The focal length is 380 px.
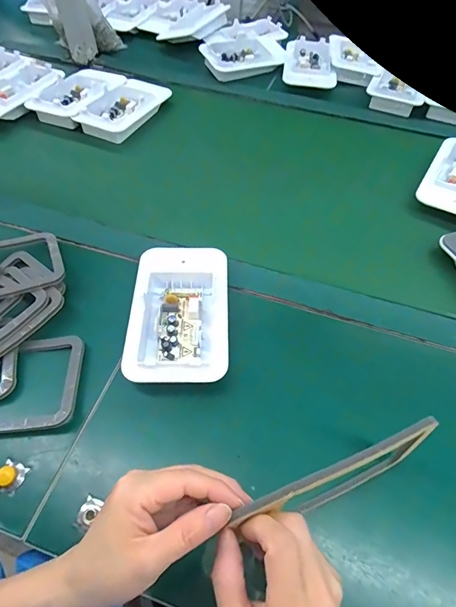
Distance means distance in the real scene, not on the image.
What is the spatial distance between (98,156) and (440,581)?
0.739m

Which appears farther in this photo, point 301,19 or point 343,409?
point 301,19

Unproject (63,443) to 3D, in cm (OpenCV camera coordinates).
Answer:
(-15.3, 13.0, 34.9)

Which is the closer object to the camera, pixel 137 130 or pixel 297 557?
pixel 297 557

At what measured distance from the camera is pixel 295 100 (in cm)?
74.5

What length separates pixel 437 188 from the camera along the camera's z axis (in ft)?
1.808

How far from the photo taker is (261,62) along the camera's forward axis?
0.781m

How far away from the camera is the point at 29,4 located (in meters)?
0.930

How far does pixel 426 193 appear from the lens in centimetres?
54.6

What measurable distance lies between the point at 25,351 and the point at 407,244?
51.5 cm

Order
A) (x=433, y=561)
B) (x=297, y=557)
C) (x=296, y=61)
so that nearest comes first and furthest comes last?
(x=297, y=557) < (x=433, y=561) < (x=296, y=61)

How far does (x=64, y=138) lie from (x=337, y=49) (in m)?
0.604

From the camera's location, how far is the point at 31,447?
13.61 inches

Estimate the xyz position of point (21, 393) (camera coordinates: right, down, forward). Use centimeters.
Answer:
(-20.9, 9.1, 37.9)

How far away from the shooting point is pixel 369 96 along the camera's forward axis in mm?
719

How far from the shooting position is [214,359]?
0.367 meters

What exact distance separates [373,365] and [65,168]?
0.584 m

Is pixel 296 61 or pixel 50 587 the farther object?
pixel 296 61

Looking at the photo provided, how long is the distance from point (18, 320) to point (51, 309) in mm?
33

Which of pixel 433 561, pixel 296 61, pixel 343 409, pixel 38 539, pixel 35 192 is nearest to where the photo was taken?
pixel 38 539

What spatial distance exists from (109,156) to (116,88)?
138 mm

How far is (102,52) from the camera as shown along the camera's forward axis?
2.695ft

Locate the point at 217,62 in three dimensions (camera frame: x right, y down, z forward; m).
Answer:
(-0.020, -0.488, 0.758)
